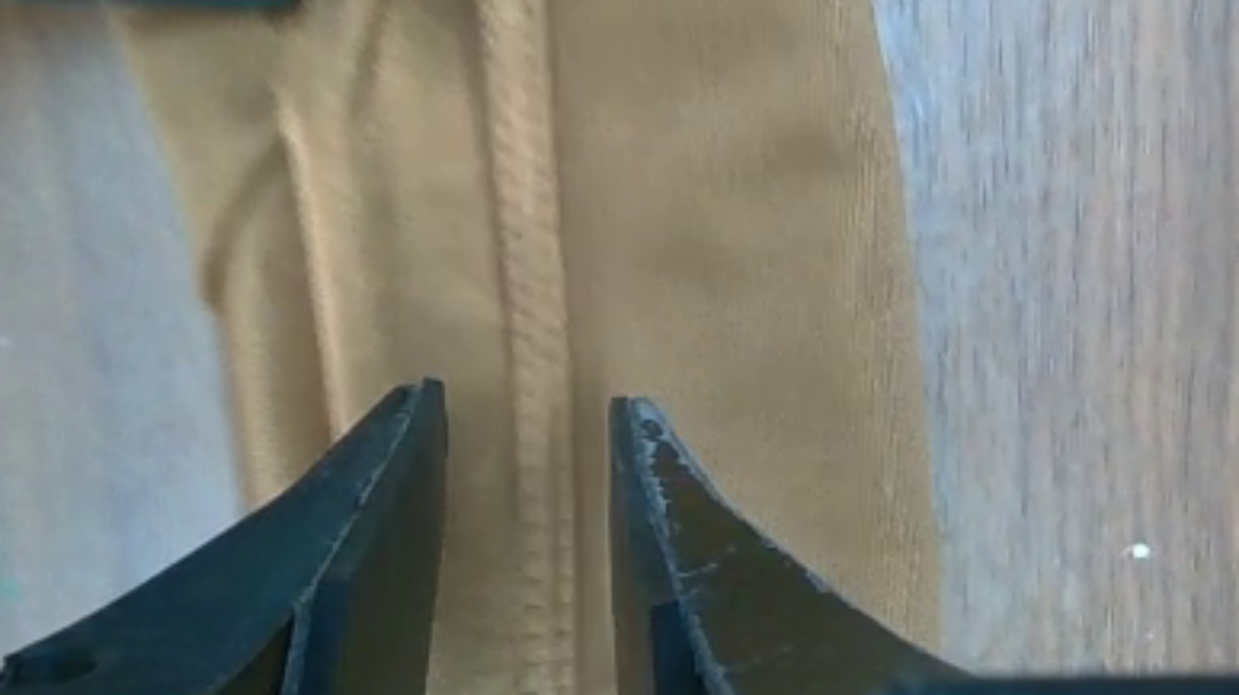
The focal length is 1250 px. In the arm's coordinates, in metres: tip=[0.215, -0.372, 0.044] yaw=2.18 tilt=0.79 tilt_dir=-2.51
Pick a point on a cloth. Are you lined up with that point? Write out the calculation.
Cloth: at (555, 158)
Where the gripper would land, going straight down: (535, 387)
Gap right in the image ≈ 0.003 m
Gap up in the image ≈ 0.031 m
Image right, in the arm's axes = (cos(yaw), sin(yaw)) = (cos(2.18), sin(2.18)) = (-0.572, 0.820)
Image up, in the arm's axes = (-sin(yaw), cos(yaw)) = (-0.820, -0.572)
Move = gap right · image right + gap up · image up = 0.003 · (-0.572, 0.820) + 0.031 · (-0.820, -0.572) = (-0.027, -0.015) m
Target = tip + move = (0.215, -0.372) + (-0.027, -0.015) = (0.188, -0.387) m
Length of the move = √((-0.027)² + (-0.015)²) = 0.031 m
Lined up (within 0.02 m)? 0.031 ≥ 0.02, so no
